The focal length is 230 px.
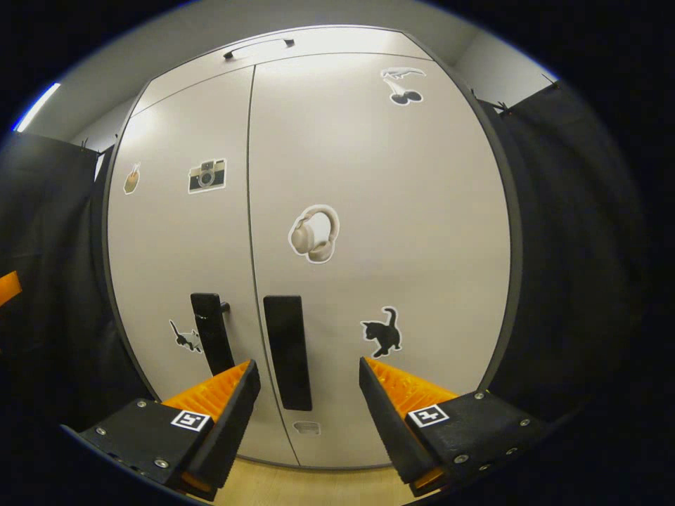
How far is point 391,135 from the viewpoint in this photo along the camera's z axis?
0.631ft

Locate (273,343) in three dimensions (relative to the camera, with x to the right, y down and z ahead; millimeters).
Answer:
(-51, 86, 169)

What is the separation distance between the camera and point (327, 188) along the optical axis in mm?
197

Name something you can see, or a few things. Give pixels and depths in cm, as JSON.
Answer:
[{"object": "pale shoe cabinet", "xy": [170, 232], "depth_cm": 20.4}]

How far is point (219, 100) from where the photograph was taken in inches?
7.59

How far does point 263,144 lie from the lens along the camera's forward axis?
195 mm

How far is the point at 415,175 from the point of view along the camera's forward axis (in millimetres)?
194

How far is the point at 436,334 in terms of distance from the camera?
0.672 feet

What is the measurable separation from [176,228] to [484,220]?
33.1cm

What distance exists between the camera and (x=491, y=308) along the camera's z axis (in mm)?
202

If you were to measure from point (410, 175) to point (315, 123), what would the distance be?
0.111 metres

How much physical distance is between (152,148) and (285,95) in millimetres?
195

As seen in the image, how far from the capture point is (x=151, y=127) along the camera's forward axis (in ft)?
0.626

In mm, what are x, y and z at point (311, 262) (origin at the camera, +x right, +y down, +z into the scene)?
(-24, 10, 201)

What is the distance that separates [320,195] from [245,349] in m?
0.200
